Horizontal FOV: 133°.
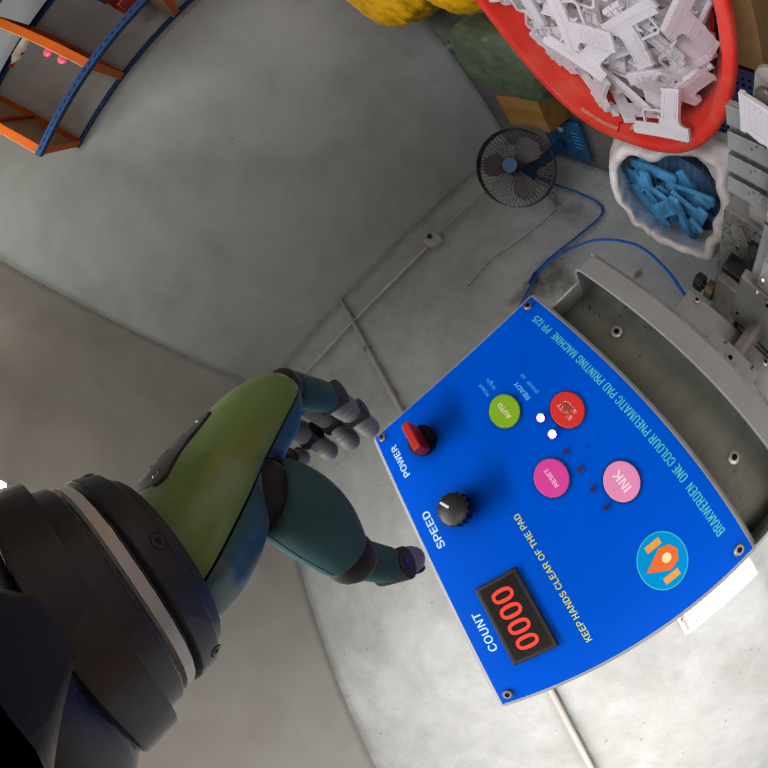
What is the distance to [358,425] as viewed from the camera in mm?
204

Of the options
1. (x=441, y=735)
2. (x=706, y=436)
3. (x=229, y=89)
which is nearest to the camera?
(x=706, y=436)

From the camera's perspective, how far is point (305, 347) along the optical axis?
238.0 centimetres

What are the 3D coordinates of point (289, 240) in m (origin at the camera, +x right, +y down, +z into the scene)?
(-0.583, -0.885, 1.846)

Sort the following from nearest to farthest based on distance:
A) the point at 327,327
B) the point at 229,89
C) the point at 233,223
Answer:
the point at 229,89 < the point at 233,223 < the point at 327,327

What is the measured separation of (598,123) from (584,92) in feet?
0.361

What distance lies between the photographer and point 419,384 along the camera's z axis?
156.4 centimetres

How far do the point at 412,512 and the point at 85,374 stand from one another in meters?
1.914

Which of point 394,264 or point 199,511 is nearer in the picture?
point 199,511

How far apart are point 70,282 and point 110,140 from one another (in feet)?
3.022

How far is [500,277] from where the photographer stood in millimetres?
1476

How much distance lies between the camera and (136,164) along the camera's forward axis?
114.1cm

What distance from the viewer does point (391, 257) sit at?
2.115 m

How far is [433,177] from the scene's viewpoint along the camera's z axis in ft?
6.092

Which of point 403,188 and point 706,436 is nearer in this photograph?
point 706,436

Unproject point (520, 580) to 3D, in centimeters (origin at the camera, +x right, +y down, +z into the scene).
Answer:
(11.4, 16.4, 22.5)

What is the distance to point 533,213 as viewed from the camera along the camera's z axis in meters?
1.472

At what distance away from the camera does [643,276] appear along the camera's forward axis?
996mm

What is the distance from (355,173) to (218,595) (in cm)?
209.5

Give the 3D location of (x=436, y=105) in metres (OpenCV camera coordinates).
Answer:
(0.322, -1.710, 1.500)

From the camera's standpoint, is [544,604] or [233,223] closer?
[544,604]

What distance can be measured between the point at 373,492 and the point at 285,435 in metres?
1.473

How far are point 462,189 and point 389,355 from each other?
1276 millimetres
